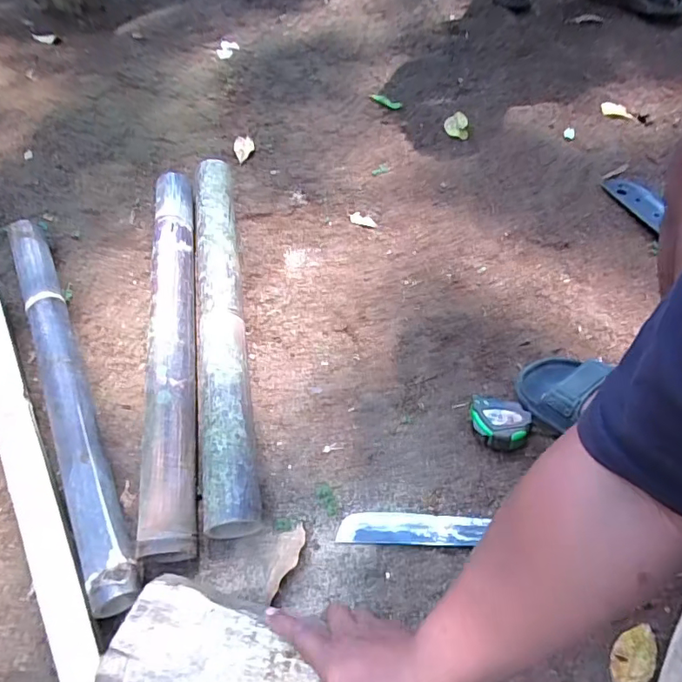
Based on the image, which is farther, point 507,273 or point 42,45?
point 42,45

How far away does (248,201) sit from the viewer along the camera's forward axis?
100.0cm

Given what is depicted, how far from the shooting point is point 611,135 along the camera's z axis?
3.598ft

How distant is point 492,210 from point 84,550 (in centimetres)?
86.6

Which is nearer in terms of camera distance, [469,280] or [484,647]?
[484,647]

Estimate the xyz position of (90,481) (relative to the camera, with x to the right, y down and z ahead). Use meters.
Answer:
(-0.319, 0.179, 0.638)

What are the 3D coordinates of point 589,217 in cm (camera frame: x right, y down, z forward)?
(46.9, -23.2, 94.7)

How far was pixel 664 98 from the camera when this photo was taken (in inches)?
44.92

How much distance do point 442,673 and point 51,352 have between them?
2.231ft

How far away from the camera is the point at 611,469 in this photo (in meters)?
0.287

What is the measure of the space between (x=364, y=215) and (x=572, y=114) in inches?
23.02

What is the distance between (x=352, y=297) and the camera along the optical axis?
865 millimetres

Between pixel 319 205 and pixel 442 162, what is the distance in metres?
0.280

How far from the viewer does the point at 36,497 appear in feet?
2.150

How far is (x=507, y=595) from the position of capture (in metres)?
0.324

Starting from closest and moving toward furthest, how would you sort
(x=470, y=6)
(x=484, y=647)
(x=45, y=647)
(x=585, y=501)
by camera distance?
(x=585, y=501), (x=484, y=647), (x=45, y=647), (x=470, y=6)

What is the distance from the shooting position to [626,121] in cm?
111.4

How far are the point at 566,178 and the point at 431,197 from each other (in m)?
0.279

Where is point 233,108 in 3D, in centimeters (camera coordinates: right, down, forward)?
(-25.7, -55.7, 120.1)

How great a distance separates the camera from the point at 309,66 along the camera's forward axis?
51.65 inches

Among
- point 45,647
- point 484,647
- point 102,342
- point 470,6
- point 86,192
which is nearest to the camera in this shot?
point 484,647

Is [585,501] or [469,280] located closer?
[585,501]

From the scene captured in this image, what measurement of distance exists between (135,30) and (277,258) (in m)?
1.057
